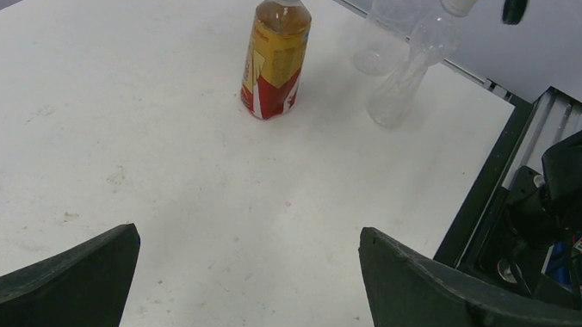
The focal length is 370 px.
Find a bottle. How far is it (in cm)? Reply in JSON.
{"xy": [281, 24], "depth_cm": 40.1}
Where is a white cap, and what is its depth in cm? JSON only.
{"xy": [459, 0], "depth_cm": 37.4}
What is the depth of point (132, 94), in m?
0.508
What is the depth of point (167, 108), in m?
0.504
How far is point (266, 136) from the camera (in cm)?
50.4
